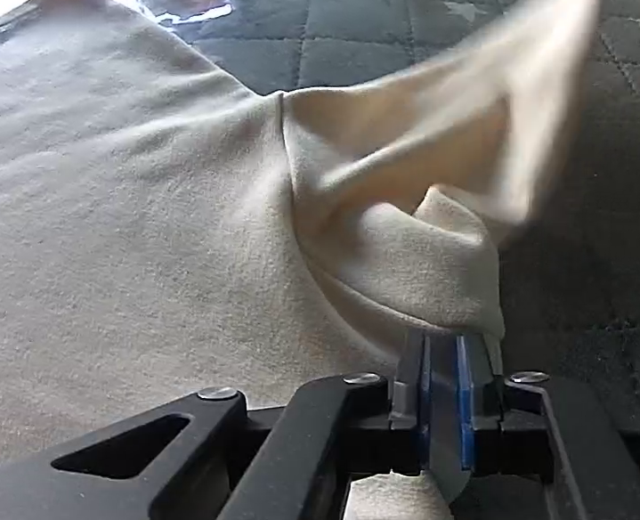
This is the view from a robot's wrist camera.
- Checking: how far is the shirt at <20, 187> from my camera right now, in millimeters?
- approximately 229mm
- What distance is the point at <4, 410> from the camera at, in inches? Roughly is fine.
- approximately 6in
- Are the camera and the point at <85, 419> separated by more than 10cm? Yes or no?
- yes
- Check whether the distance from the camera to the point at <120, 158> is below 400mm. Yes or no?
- yes
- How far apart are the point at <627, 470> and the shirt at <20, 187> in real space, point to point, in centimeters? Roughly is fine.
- approximately 22cm
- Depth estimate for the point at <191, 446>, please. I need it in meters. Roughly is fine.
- approximately 0.09m
